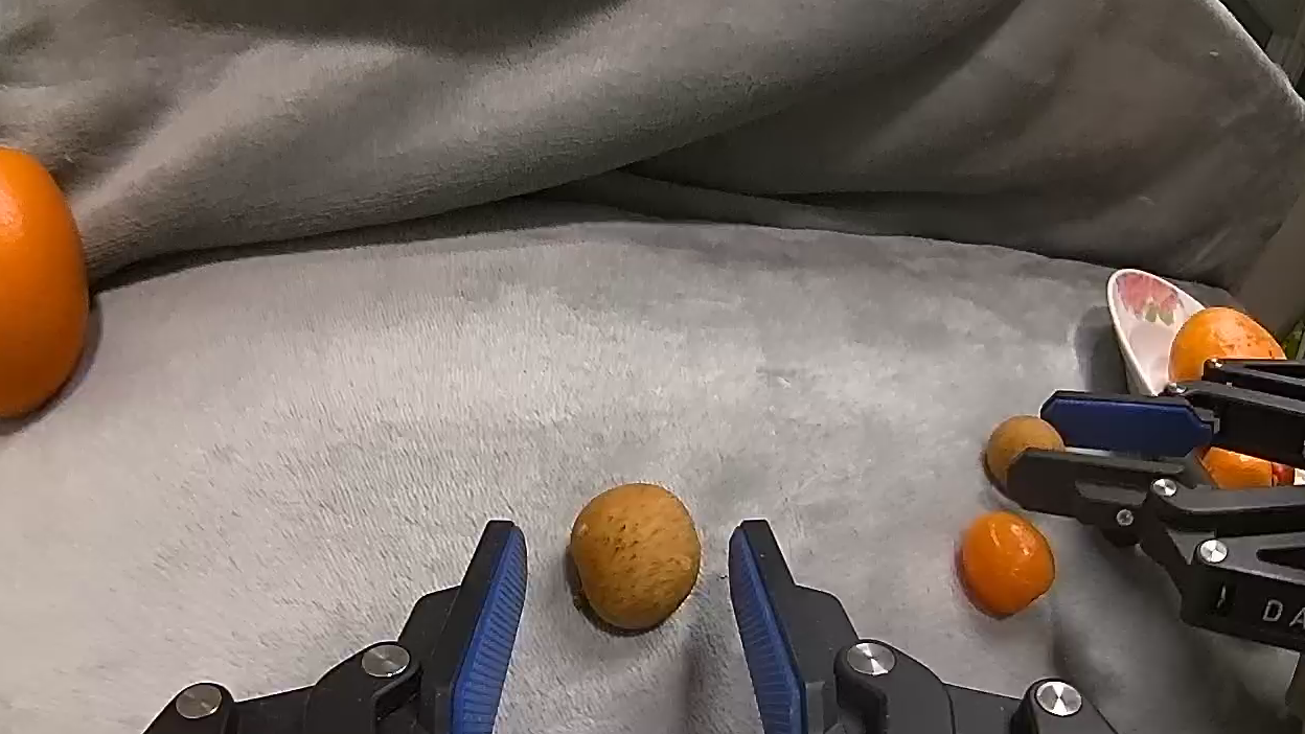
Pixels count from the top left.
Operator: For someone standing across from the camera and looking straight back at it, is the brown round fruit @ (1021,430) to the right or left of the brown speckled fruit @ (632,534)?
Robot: left
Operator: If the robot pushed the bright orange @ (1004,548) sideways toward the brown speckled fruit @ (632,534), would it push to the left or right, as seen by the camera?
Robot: left
